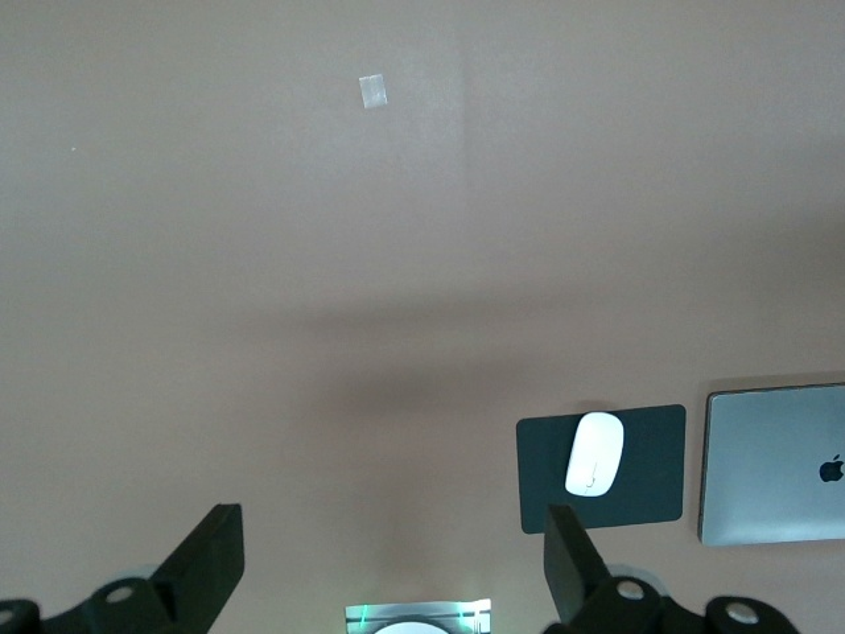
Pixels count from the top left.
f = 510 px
how wide would u say the mouse is
A rough figure will do.
The mouse: about 6 centimetres.
At what distance from the camera does the mouse appear? A rough figure will do.
Estimated at 62 centimetres.
Length of the mouse? A rough figure will do.
I make the mouse about 11 centimetres.
How much is the distance from the mouse @ [594, 453] to the laptop @ [771, 462]? A rough figure will do.
23 centimetres or so.
